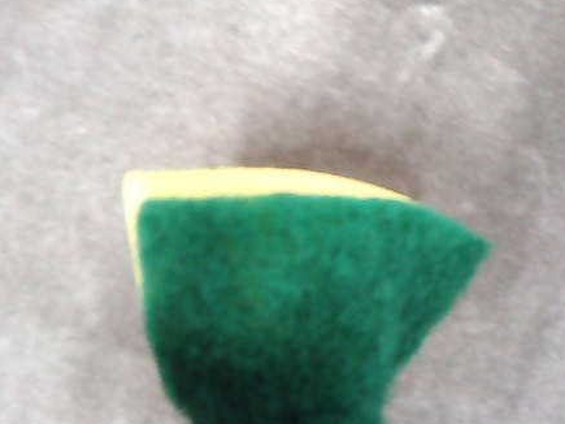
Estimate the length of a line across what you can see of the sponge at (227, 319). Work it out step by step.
True size: about 4.9 cm
Edges: (135, 270), (386, 403)
Apparent size = sqrt((386 - 135)^2 + (403 - 270)^2) = 284 px
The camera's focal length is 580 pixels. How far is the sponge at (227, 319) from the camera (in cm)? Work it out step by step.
Distance = focal length * true size / apparent size = 580 * 4.9 / 284 = 10.0 cm
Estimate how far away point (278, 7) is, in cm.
12.4
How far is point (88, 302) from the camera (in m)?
0.132
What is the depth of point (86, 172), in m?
0.129
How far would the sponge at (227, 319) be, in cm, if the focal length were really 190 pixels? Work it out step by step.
Distance = focal length * true size / apparent size = 190 * 4.9 / 284 = 3.3 cm
